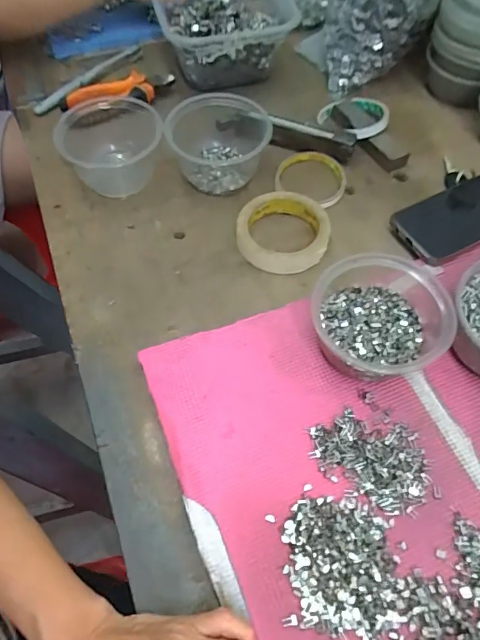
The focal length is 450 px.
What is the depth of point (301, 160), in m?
0.532
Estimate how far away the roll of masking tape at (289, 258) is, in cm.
49.4
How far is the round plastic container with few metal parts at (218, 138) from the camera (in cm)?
52.6
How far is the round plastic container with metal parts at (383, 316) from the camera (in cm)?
40.6
